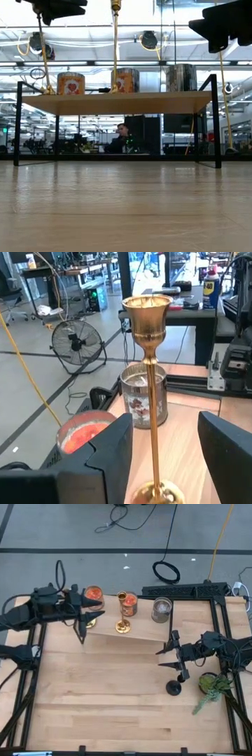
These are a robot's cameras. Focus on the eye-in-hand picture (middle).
How far ahead of the fingertips is the brass holder at 151,392, measured along the gripper's pointing direction in centimeters?
Answer: 7.5
distance left right from fingers to the brass holder at 151,392 in centimeters? Use signs: + is right.
Answer: -0.3
